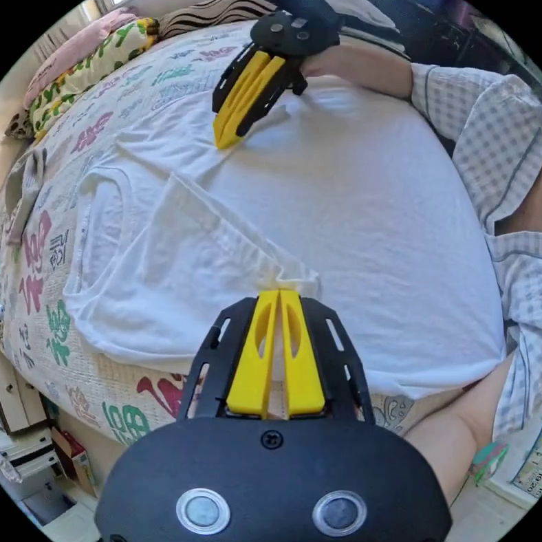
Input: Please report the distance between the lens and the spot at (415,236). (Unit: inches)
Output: Depth: 7.3 in.
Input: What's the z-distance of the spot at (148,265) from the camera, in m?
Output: That's 0.199 m.
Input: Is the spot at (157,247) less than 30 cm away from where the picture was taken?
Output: yep
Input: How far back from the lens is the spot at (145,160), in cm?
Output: Roughly 22.8 cm from the viewpoint.
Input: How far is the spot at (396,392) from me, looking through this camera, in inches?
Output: About 5.4 in from the camera.
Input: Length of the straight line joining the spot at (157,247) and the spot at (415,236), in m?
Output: It's about 0.298 m.
